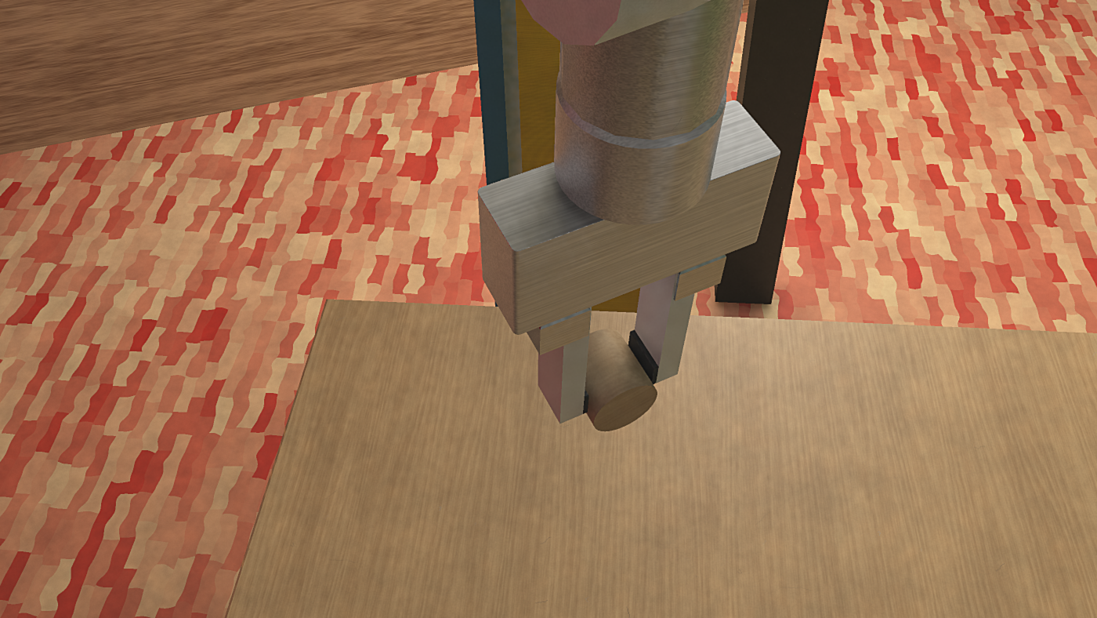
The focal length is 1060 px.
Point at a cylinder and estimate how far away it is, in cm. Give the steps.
Position in the image: (615, 382)
Opposite edges: (587, 392), (637, 361)
Span in pixels = sqrt((637 - 587)**2 + (392 - 361)**2) = 59 px
Real span ~ 2.6 cm
Distance from the camera = focal length * real span / span in pixels = 1060 * 2.6 / 59 = 46.7 cm
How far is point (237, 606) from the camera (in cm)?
58.3
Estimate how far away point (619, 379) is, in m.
0.459
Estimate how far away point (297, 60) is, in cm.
243.4
